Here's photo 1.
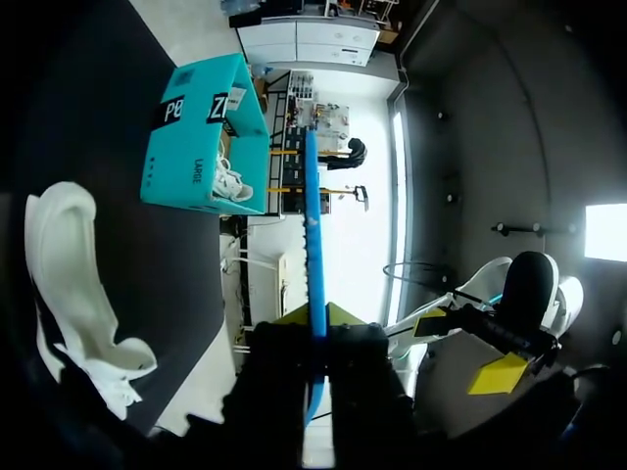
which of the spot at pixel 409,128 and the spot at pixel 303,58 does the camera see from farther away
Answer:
I'd go with the spot at pixel 409,128.
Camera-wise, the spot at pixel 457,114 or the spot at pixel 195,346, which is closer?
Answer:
The spot at pixel 195,346 is closer to the camera.
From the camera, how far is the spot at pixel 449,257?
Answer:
Depth: 2.88 metres.
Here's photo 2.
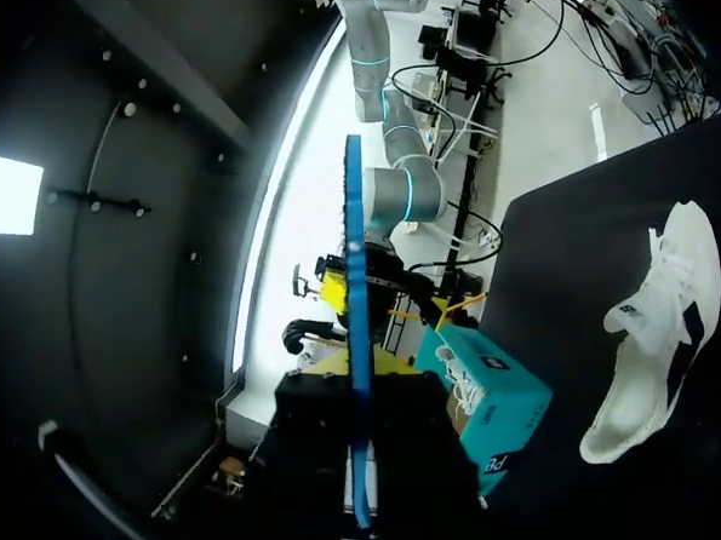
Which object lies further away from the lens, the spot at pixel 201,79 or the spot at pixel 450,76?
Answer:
The more distant is the spot at pixel 450,76.
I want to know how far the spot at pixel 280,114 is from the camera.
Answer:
Approximately 2.89 metres.
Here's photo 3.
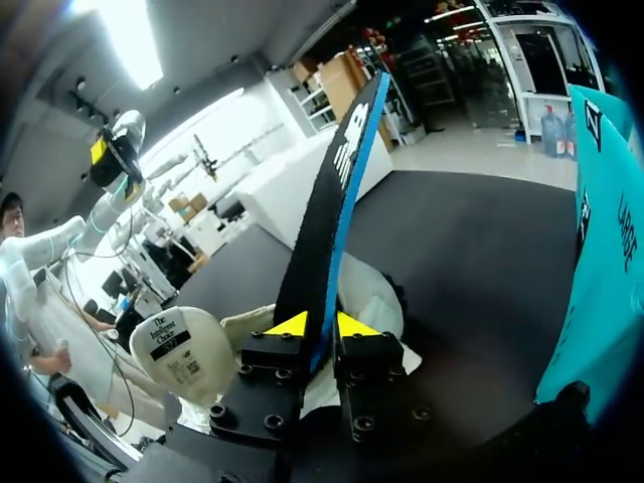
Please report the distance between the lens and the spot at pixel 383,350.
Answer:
Looks like 0.07 metres.
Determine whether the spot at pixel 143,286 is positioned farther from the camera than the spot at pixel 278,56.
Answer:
No
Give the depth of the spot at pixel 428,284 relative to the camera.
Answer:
Depth: 0.21 metres.
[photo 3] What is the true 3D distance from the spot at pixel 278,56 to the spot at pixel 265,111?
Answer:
Best guess: 1.41 metres.
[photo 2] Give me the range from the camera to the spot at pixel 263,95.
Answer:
Close to 2.85 metres.
